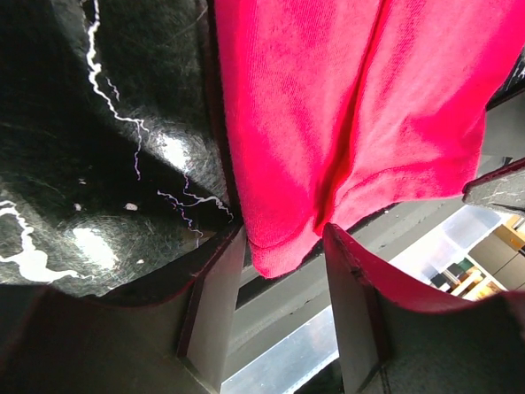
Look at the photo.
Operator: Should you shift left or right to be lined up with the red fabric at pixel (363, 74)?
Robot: right
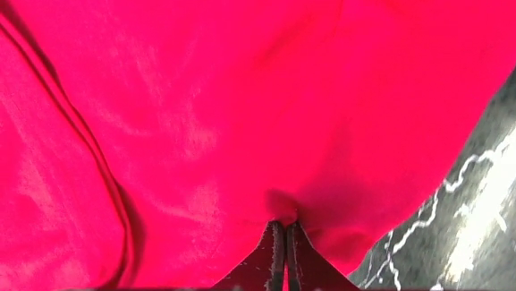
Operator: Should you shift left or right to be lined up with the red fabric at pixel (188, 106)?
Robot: left
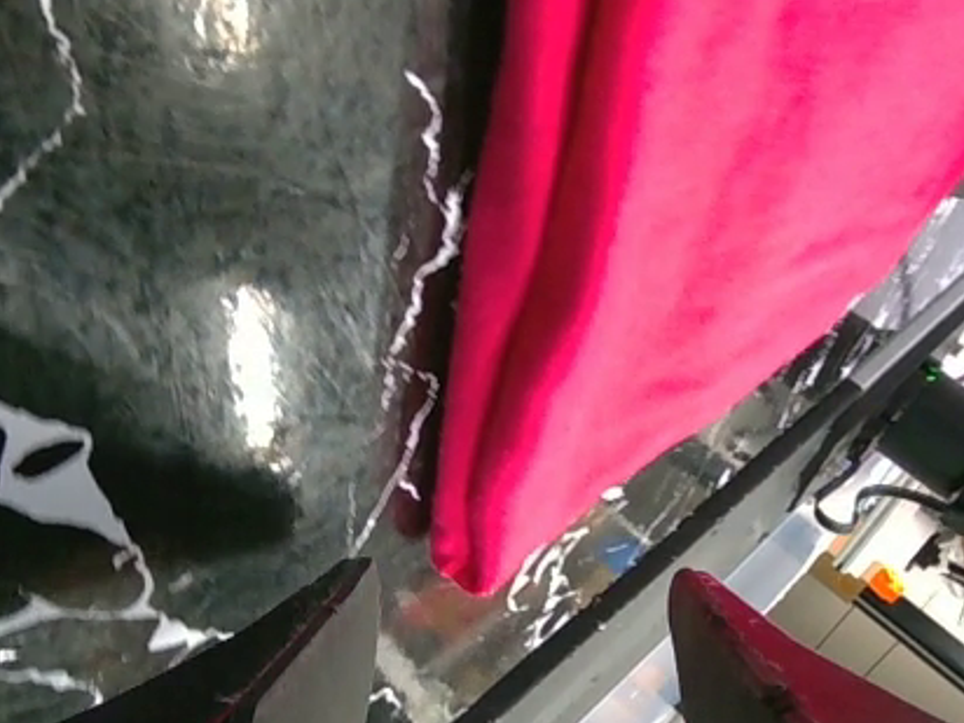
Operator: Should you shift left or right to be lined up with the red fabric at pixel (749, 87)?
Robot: right
